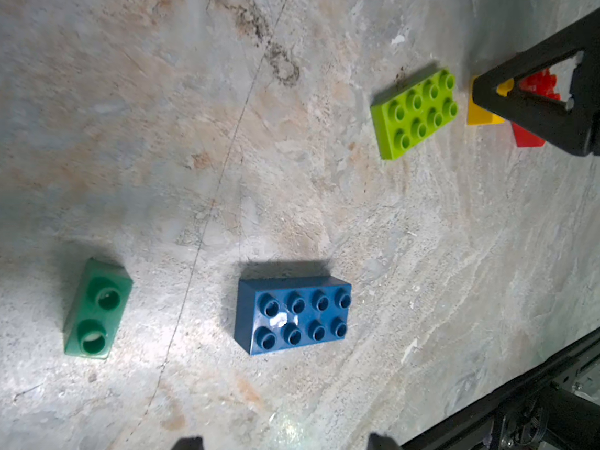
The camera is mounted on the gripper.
Q1. Which is at less depth: the lime green brick seen at (420, 109) or the blue brick seen at (291, 311)?
A1. the blue brick

Q2. To pick up the lime green brick seen at (420, 109), how wide is it across in cm?
A2. 3.1 centimetres

Q3. how wide would u say the blue brick seen at (291, 311) is
(in cm)
A3. 3.4 centimetres

